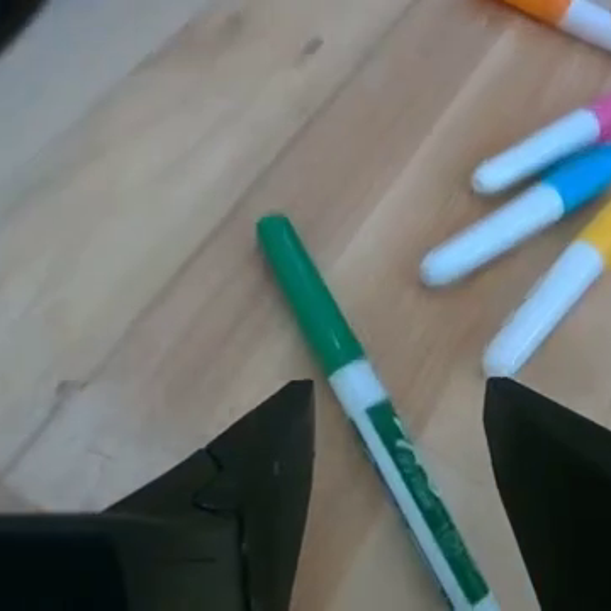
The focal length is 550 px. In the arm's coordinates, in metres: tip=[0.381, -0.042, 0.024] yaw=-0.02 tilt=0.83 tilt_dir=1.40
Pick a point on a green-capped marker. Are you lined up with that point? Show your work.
Green-capped marker: pixel (330, 338)
Spot straight below the gripper: (383, 433)
Error right in the image ≈ -0.012 m
Error up in the image ≈ 0.023 m
Image right, in the arm's axes = (cos(yaw), sin(yaw)) = (cos(-0.02), sin(-0.02)) = (1.000, -0.020)
Image up, in the arm's axes = (-sin(yaw), cos(yaw)) = (0.020, 1.000)
Move = error right · image right + error up · image up = -0.012 · (1.000, -0.020) + 0.023 · (0.020, 1.000) = (-0.012, 0.023) m
Target = tip + move = (0.381, -0.042) + (-0.012, 0.023) = (0.369, -0.019) m
Length of the move = √((-0.012)² + 0.023²) = 0.026 m
Lined up (within 0.02 m)? 0.026 ≥ 0.02, so no
